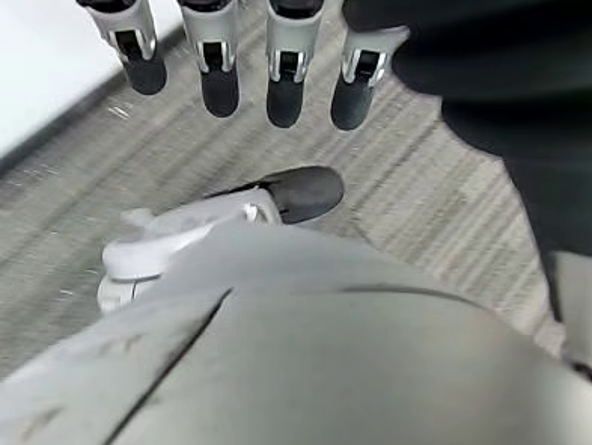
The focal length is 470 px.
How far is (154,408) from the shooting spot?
0.070 metres

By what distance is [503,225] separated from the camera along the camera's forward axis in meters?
0.778

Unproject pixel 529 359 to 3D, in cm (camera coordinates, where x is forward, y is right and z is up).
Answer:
(8.3, 3.9, -2.3)

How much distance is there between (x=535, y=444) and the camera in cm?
6.7

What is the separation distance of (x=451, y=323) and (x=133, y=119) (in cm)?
57.8

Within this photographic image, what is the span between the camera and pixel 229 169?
2.070 ft

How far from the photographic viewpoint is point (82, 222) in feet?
1.809

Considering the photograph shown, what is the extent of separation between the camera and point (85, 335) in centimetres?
10.7

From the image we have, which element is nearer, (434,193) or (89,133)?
(89,133)

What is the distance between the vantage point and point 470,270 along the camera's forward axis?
29.07 inches

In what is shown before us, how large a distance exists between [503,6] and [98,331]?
100 millimetres

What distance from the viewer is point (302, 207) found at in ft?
1.744

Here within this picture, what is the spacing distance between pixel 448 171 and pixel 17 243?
0.611m

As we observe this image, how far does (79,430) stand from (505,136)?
7.3 centimetres

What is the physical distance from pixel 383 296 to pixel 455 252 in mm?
674

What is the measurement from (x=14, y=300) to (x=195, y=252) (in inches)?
17.24

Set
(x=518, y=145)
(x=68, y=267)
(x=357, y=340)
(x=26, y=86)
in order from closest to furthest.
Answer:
(x=518, y=145) → (x=357, y=340) → (x=26, y=86) → (x=68, y=267)

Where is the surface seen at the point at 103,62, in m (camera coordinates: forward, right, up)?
(0.544, -0.226, 0.187)

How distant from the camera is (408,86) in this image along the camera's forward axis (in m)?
0.075

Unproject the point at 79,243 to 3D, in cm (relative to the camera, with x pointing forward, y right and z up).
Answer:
(54.6, -26.0, -2.5)

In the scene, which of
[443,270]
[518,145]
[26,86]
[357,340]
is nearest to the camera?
[518,145]

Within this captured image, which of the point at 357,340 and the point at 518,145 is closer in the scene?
the point at 518,145

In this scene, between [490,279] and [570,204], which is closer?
[570,204]
